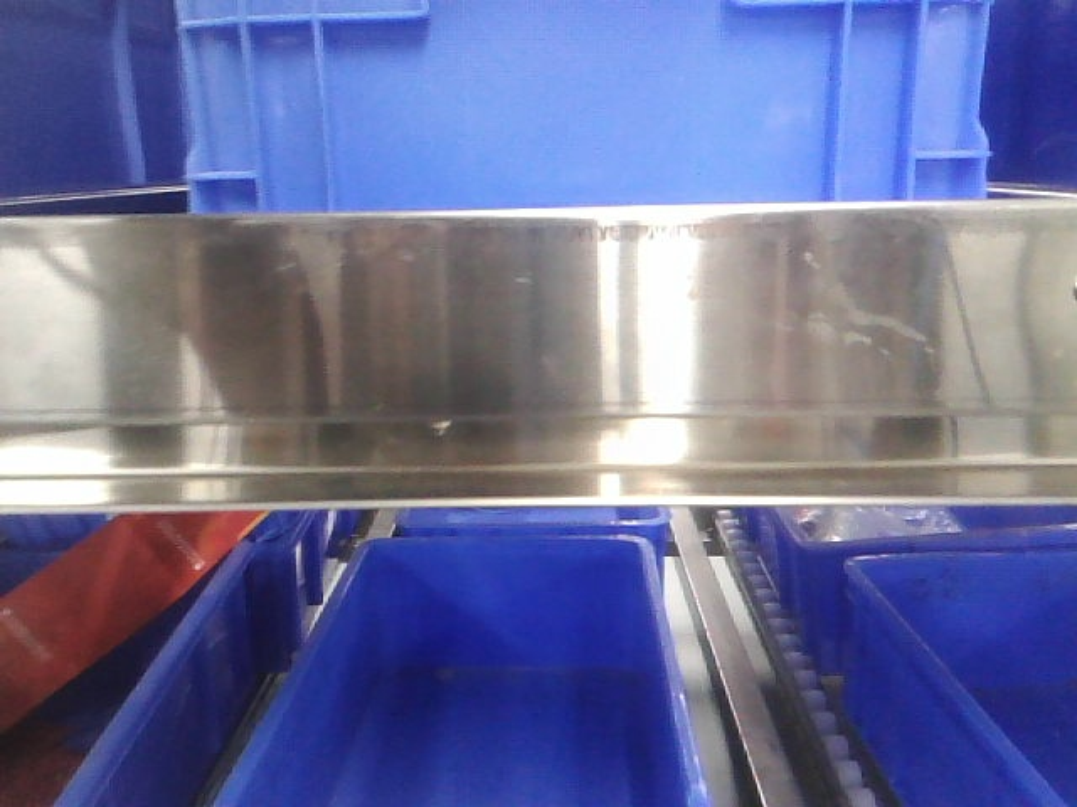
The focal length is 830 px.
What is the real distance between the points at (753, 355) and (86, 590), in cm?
77.7
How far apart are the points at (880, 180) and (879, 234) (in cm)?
7.4
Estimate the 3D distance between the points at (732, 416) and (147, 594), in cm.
72.2
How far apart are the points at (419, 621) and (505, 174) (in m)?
0.723
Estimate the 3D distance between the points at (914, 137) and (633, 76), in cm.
11.1
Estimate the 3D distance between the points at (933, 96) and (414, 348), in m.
0.221
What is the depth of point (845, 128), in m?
0.320
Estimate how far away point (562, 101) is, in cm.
32.0
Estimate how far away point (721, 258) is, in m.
0.268
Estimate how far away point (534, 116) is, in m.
0.322
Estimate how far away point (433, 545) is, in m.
0.937
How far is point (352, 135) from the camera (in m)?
0.325
